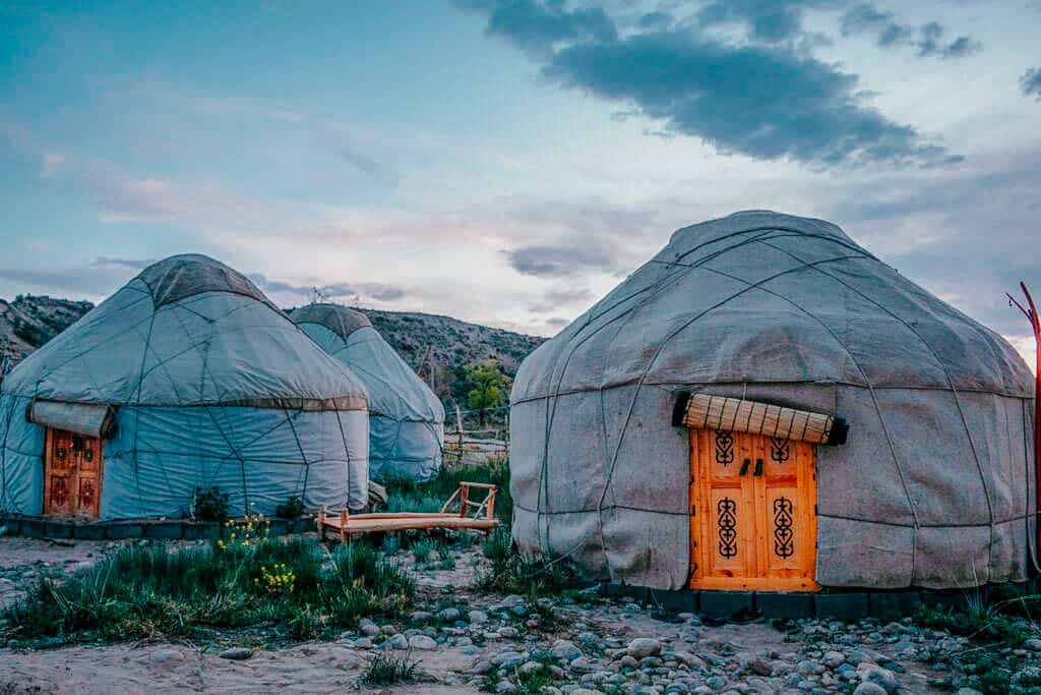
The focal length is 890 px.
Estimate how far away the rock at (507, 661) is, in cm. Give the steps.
Edges: (491, 660), (528, 659)
Physical size ≈ 19.1 cm
Apparent size = √((528 - 491)² + (660 - 659)²) = 37 px
Depth = focal length · physical size / apparent size = 890 · 19.1 / 37 = 459.4 cm
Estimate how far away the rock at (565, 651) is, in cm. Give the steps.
Edges: (551, 649), (582, 653)
Physical size ≈ 16.9 cm
Apparent size = √((582 - 551)² + (653 - 649)²) = 31 px
Depth = focal length · physical size / apparent size = 890 · 16.9 / 31 = 485.2 cm
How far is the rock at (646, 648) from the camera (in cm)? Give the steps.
Edges: (626, 648), (661, 648)
Physical size ≈ 19.5 cm
Apparent size = 661 - 626 = 35 px
Depth = focal length · physical size / apparent size = 890 · 19.5 / 35 = 495.9 cm
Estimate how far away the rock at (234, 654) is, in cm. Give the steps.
Edges: (219, 654), (253, 654)
Physical size ≈ 18.0 cm
Apparent size = 253 - 219 = 34 px
Depth = focal length · physical size / apparent size = 890 · 18.0 / 34 = 471.2 cm
